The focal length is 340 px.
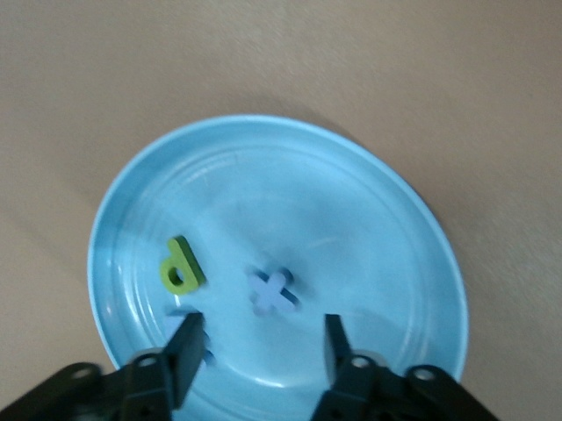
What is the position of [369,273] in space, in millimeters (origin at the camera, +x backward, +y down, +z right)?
(-173, 30, 43)

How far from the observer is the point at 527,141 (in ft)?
0.487

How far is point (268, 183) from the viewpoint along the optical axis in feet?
0.576

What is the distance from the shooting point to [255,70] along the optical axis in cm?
17.0

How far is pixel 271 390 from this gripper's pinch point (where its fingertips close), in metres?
0.061

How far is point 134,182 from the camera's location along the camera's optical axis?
180mm

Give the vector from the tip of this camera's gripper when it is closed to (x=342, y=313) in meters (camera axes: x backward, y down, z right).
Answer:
(-0.018, -0.009, 0.042)

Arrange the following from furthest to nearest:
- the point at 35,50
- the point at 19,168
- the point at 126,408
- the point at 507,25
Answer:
the point at 19,168, the point at 35,50, the point at 507,25, the point at 126,408

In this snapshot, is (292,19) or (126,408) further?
(292,19)

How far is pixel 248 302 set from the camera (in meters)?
0.196

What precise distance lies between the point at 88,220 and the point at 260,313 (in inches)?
4.99

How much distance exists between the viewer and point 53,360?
0.255m

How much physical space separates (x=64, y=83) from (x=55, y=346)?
0.188m

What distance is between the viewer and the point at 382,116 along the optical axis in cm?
16.0

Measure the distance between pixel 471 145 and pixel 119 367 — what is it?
22.6 centimetres

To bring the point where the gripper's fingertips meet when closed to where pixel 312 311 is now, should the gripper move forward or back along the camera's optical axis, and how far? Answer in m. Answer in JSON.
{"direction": "forward", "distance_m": 0.023}

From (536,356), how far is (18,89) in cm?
32.7

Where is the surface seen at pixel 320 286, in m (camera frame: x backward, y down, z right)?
(-0.182, 0.039, 0.020)

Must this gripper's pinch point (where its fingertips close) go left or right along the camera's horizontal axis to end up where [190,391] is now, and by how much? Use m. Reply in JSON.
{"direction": "left", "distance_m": 0.049}

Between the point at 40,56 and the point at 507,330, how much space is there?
298 millimetres

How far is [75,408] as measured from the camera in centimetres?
9.7

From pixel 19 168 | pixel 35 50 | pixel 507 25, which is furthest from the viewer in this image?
pixel 19 168

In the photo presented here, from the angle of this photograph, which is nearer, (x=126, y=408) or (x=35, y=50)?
(x=126, y=408)

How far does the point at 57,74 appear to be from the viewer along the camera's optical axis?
19.9cm

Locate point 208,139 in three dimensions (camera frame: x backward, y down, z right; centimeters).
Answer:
(-16.7, -3.7, -3.7)

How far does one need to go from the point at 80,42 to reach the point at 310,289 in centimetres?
18.9

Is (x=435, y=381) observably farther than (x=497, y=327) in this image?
No
